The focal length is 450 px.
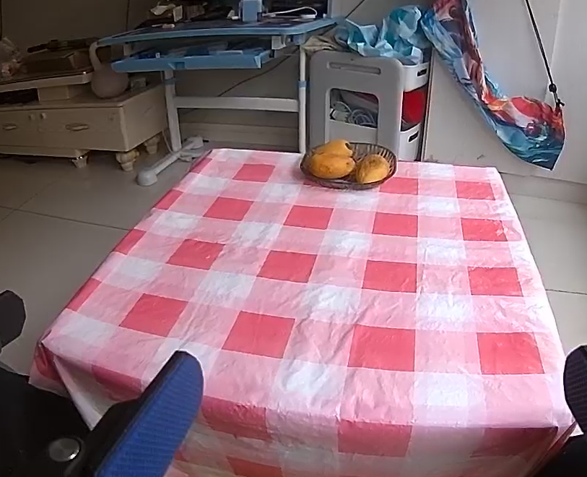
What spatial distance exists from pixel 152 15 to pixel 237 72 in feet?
1.464

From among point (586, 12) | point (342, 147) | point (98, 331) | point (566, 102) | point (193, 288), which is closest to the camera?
point (98, 331)

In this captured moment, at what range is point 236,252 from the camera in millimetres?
512

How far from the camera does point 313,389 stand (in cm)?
33.9

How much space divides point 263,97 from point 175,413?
177.8 centimetres

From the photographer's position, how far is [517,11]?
46.18 inches

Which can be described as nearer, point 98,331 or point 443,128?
point 98,331

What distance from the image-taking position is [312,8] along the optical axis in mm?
1505

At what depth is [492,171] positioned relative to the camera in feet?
2.198

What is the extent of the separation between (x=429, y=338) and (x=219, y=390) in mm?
189

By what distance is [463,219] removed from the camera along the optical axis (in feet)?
1.802

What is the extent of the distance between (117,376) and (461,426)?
0.288 meters

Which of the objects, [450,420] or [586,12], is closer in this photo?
[450,420]

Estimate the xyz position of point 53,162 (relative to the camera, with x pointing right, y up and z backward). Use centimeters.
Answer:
(-122.4, 36.2, -198.0)

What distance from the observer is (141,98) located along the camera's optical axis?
1.714 meters

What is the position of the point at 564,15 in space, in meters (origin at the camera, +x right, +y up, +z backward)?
(0.862, 0.751, -1.126)

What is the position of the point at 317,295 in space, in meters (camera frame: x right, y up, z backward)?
(0.023, -0.057, -0.444)

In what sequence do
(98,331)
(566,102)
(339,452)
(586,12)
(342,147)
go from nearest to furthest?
(339,452) < (98,331) < (342,147) < (586,12) < (566,102)

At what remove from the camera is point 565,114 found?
130.6cm

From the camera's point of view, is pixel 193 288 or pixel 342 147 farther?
pixel 342 147

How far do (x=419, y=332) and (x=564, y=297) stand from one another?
915 mm

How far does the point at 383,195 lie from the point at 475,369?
32.9cm

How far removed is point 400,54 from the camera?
132.5 centimetres
